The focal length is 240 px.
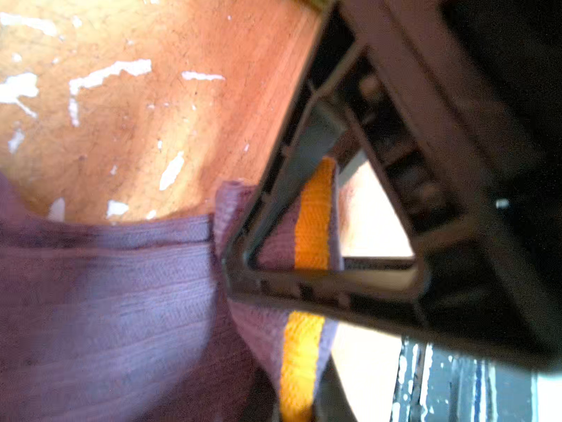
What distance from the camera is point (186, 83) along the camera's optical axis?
110mm

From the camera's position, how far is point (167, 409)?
9.0 cm

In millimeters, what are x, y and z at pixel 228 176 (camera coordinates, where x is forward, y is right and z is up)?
(109, -23, 15)

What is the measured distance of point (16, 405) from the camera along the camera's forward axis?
0.250 ft

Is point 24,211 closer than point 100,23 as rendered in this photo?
Yes

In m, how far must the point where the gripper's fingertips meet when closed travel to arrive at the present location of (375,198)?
0.085

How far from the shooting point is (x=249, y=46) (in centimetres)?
12.5

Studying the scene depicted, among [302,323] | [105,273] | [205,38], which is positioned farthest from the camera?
[205,38]

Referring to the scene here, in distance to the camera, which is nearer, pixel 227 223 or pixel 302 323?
pixel 302 323

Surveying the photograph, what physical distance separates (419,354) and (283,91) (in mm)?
157

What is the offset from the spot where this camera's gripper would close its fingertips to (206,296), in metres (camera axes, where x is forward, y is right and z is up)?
(0.003, -0.035, 0.016)

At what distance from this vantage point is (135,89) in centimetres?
10.2

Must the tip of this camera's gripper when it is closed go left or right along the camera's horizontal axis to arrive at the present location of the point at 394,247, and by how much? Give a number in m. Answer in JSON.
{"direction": "right", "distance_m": 0.062}

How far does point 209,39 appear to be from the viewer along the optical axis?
0.386 feet

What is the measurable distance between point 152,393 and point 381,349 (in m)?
0.102

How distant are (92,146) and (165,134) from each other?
0.99 inches

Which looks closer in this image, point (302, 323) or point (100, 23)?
point (302, 323)

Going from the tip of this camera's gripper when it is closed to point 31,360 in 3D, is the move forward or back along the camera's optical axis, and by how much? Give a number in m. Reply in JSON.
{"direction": "back", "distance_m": 0.018}

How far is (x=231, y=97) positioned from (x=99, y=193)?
68mm

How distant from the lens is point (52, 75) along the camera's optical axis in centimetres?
9.3

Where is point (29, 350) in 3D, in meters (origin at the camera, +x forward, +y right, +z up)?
(0.078, -0.076, -0.040)

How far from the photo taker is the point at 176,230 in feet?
0.315

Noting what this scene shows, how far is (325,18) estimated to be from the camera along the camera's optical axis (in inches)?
1.65

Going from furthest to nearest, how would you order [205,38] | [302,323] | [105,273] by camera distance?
1. [205,38]
2. [105,273]
3. [302,323]

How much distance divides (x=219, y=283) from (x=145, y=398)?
42 mm

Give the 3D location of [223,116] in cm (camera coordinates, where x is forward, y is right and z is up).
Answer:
(11.3, -2.7, 4.2)

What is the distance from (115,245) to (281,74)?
0.110 meters
